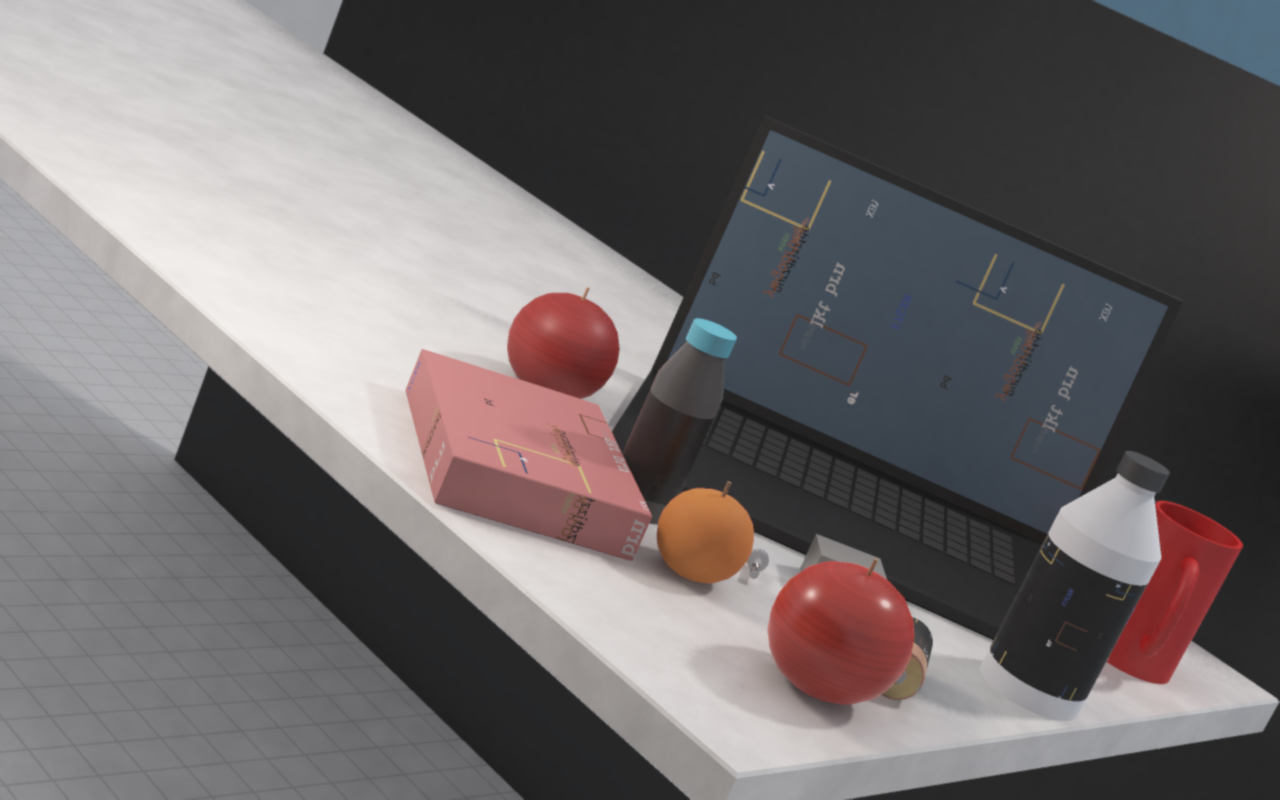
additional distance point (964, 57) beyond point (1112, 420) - 1.1 feet
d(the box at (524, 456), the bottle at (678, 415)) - 0.4 feet
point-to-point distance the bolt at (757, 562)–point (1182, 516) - 1.2 feet
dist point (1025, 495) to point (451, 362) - 1.7 feet
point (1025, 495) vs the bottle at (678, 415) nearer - the bottle at (678, 415)
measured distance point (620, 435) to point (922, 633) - 0.9 feet
